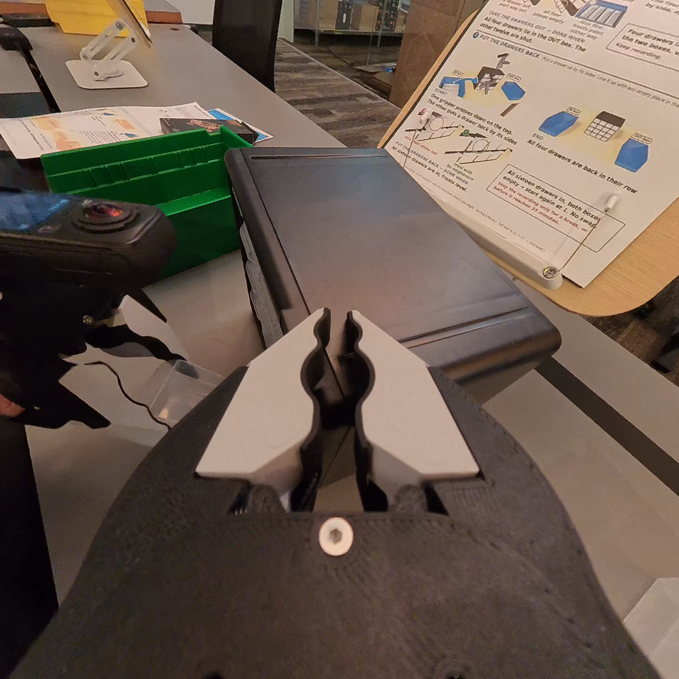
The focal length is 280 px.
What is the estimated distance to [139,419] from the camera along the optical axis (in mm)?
201

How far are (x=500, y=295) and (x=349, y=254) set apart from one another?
10.1 cm

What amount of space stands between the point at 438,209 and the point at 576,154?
0.593 feet

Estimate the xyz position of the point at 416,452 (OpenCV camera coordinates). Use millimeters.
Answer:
(18, 27, 68)

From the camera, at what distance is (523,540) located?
53mm

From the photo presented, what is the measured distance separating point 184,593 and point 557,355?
55.2 cm

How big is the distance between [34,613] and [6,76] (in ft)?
3.956

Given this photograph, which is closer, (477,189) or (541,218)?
(541,218)

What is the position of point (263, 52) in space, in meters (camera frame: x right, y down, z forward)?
(-0.302, -1.143, 1.136)

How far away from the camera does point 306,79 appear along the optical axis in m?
3.178

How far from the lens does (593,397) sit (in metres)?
0.415

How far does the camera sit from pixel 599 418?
0.397 m

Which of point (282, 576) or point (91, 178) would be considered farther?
point (91, 178)

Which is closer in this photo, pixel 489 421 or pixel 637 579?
pixel 489 421

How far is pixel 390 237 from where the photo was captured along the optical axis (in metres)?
0.203

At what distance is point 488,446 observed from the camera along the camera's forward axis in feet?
0.229

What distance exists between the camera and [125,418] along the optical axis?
0.192 meters

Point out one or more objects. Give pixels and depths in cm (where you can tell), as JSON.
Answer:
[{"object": "clear stand", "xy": [106, 55]}, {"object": "instruction board", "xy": [551, 128], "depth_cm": 29.4}, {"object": "small dark box", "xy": [209, 126]}, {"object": "grey table", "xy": [205, 301], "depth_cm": 42.1}, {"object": "green bin", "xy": [147, 176], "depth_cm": 49.2}, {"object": "drawer", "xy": [176, 389], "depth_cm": 27.0}]
